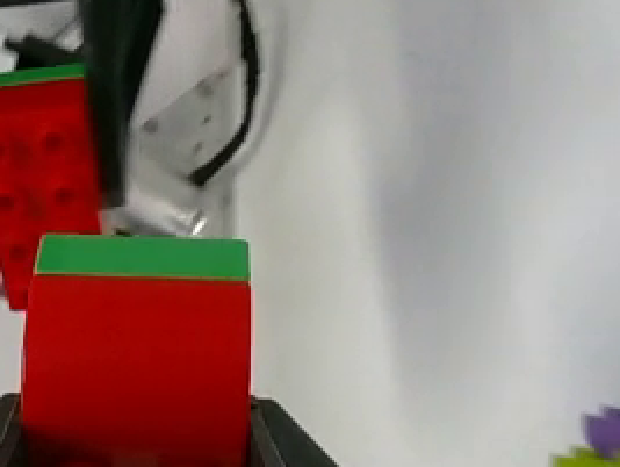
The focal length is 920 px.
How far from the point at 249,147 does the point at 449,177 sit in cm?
17.7

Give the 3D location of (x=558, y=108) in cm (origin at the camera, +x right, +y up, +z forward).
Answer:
(11.7, 5.9, 46.7)

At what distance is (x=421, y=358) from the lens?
0.460 m

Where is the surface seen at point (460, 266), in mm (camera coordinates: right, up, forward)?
(72, -17, 467)

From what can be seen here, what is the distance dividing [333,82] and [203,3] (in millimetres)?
187

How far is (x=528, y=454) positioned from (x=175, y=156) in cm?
32.5

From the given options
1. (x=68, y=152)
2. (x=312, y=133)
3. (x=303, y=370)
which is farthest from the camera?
(x=312, y=133)

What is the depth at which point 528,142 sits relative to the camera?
0.470 metres

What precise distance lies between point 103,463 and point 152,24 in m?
0.197

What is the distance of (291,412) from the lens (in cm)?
50.2

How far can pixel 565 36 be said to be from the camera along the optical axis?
0.482m

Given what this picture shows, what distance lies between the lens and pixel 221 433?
126 millimetres

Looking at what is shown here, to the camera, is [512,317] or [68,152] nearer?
[68,152]

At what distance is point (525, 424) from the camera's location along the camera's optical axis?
40.8 centimetres

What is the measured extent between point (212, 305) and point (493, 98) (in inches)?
15.46

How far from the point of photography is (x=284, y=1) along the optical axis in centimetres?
67.1

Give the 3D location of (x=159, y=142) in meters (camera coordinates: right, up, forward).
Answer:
(-0.105, 0.063, 0.631)

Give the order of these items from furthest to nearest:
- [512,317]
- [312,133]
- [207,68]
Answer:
[207,68] > [312,133] > [512,317]

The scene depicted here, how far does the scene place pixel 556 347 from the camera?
414 mm

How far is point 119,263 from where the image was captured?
13.2cm

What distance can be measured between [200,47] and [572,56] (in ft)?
1.038

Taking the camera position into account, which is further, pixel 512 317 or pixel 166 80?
pixel 166 80

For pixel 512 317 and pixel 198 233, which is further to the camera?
pixel 198 233
